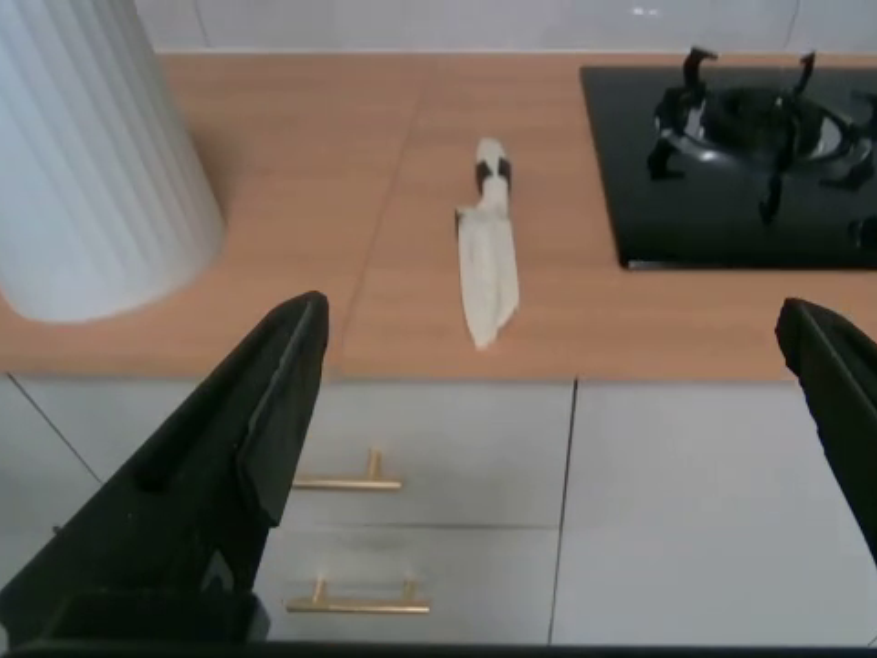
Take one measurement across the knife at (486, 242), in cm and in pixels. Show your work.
True span: about 4.2 cm
Edges: (457, 244), (511, 241)
Span in the image = sqrt((511 - 457)^2 + (244 - 241)^2) = 54 px
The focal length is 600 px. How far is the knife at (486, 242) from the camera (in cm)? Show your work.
Depth = focal length * true span / span in the image = 600 * 4.2 / 54 = 46.7 cm
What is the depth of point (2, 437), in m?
0.444
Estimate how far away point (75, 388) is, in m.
0.400
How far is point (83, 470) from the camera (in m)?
0.482
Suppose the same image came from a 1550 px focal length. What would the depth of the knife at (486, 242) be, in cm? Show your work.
Depth = focal length * true span / span in the image = 1550 * 4.2 / 54 = 120.6 cm
